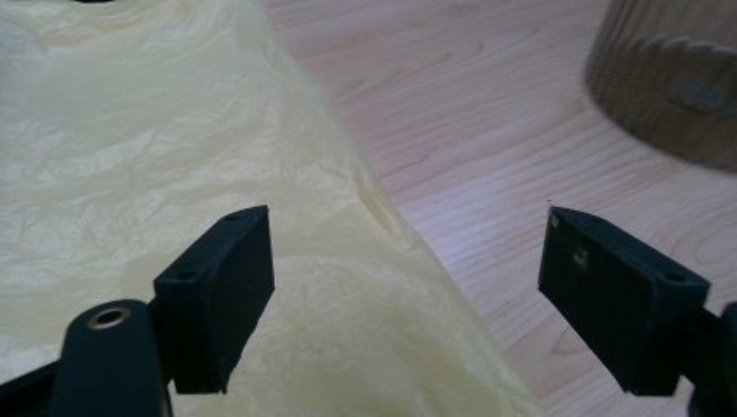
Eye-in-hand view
How much more depth does the spot at pixel x=531, y=52 have than the spot at pixel x=583, y=185? (Unit: cm) 9.4
Tell me the distance between the spot at pixel x=583, y=185 and the spot at pixel x=607, y=268. (Unit: cm) 17.0
Given the spot at pixel x=607, y=268 and the spot at pixel x=374, y=296, return the one closer to the camera. spot at pixel x=607, y=268
Now find how far the spot at pixel x=718, y=164 is from the spot at pixel x=374, y=296. (Unit: cm) 23.3
